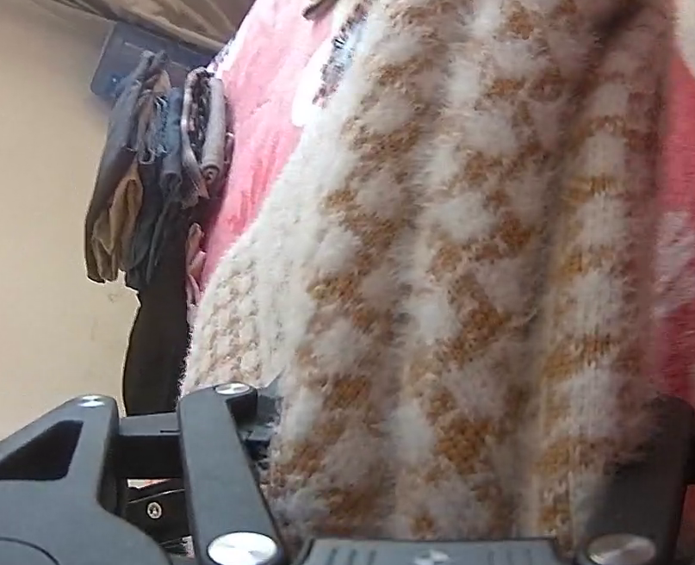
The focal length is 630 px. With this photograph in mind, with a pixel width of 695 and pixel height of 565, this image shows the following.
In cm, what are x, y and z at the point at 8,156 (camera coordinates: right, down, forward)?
(-105.6, -35.0, 174.5)

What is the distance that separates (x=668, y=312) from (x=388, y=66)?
17.9cm

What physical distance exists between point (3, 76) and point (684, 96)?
2.168m

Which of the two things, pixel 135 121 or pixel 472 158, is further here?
pixel 135 121

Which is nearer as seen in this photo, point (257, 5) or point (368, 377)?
point (368, 377)

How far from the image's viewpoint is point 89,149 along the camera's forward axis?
1.932 meters

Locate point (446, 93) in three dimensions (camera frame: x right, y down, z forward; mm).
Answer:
(14, -27, 88)

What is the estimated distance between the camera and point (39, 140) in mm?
1835

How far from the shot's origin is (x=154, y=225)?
87.9 cm

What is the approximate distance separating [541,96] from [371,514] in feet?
0.201

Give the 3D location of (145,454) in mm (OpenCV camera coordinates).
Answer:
(-30, 26, 89)

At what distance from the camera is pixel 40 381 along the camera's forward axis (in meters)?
1.494

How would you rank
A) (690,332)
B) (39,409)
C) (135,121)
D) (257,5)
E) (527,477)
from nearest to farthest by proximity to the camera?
(527,477) < (690,332) < (135,121) < (257,5) < (39,409)

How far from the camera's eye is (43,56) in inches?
78.42

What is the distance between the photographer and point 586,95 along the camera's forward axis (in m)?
0.082

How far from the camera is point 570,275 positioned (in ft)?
0.262

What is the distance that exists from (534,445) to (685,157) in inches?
7.76

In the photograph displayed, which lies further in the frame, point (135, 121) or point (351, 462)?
point (135, 121)

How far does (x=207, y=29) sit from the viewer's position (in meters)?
2.039

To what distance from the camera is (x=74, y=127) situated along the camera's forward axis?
1936 millimetres

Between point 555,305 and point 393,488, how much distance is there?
0.033 m

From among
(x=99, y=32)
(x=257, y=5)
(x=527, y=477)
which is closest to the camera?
(x=527, y=477)

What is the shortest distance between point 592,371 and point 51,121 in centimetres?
214.7
